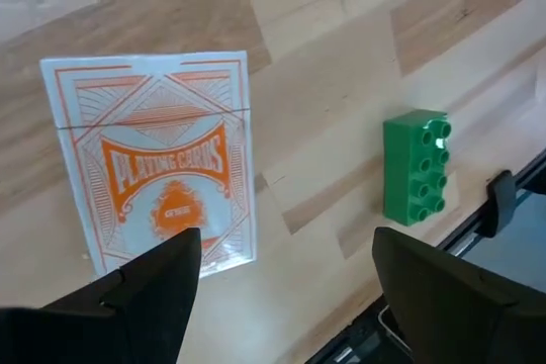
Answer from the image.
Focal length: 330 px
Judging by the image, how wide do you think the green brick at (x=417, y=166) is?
around 3.6 centimetres
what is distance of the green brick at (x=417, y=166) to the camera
around 18.7 centimetres
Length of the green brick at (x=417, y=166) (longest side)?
around 6.8 centimetres
